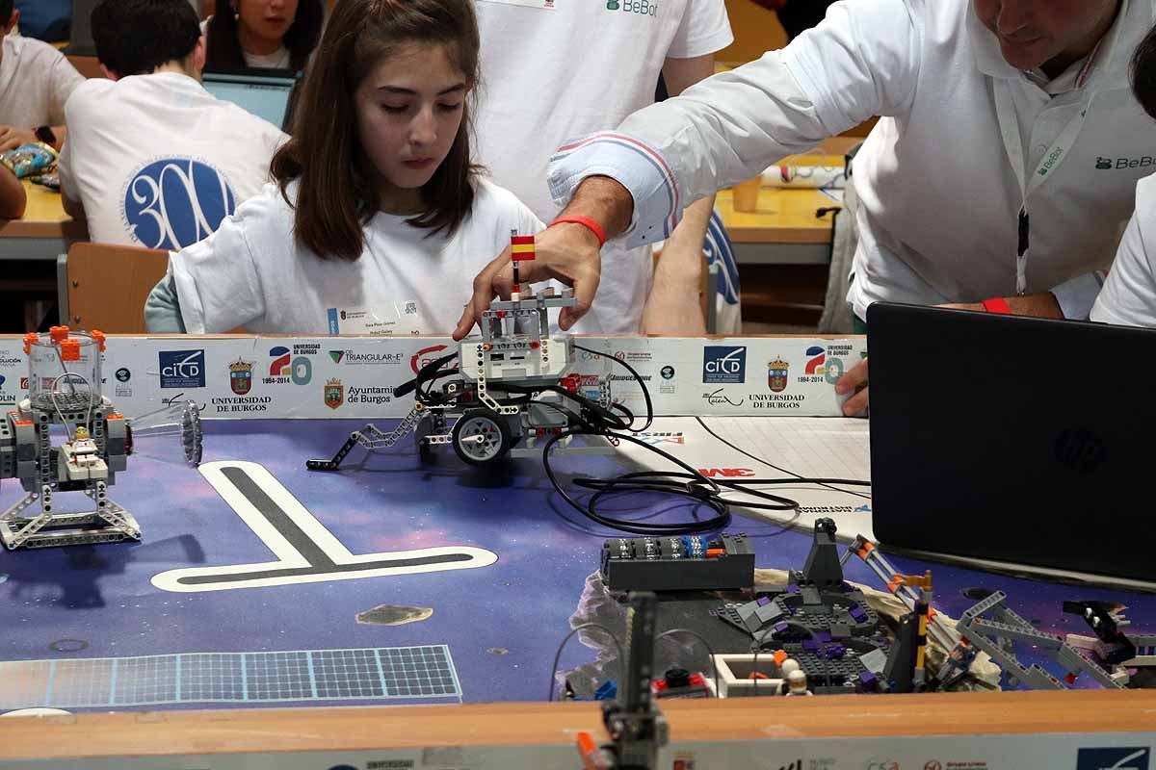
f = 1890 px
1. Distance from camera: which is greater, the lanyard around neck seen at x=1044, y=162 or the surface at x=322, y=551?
The lanyard around neck seen at x=1044, y=162.
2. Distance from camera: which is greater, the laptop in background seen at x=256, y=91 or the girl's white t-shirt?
The laptop in background.
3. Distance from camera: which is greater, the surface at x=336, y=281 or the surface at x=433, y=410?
The surface at x=336, y=281.
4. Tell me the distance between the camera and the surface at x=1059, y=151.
Roughly 2.11 meters.
